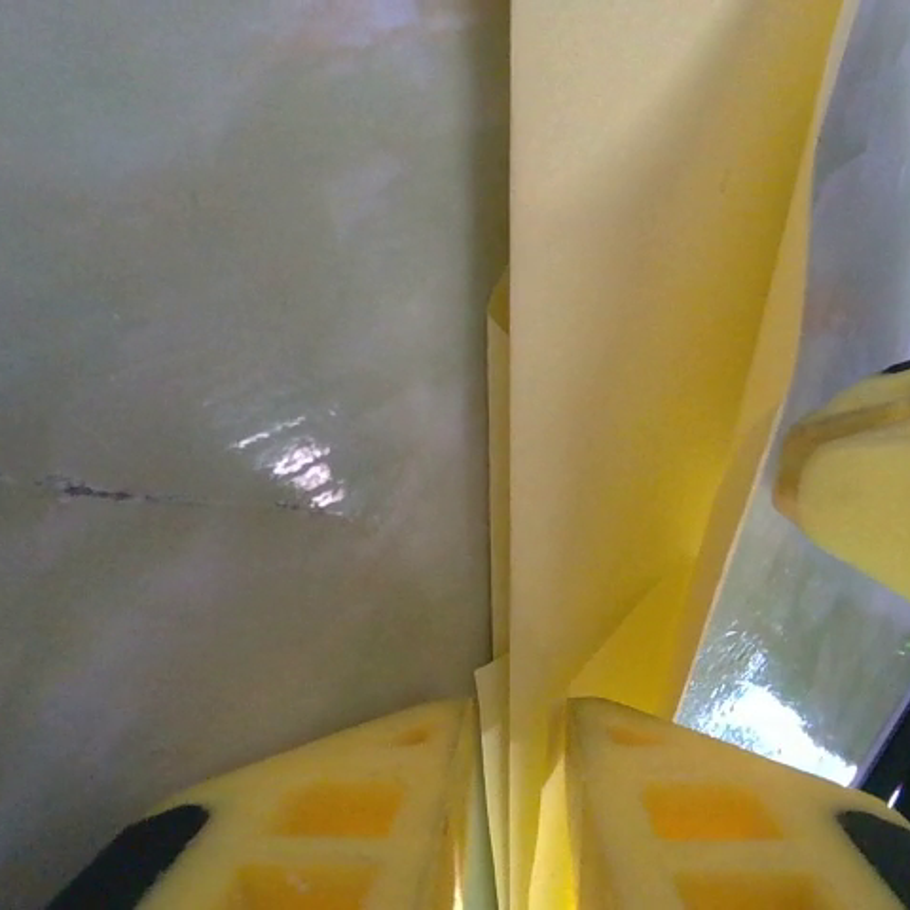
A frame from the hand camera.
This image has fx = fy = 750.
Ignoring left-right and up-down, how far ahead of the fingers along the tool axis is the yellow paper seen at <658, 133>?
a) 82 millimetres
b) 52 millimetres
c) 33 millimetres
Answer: c
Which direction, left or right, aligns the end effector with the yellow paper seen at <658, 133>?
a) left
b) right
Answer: b
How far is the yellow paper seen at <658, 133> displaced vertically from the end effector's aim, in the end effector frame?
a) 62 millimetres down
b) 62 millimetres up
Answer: b
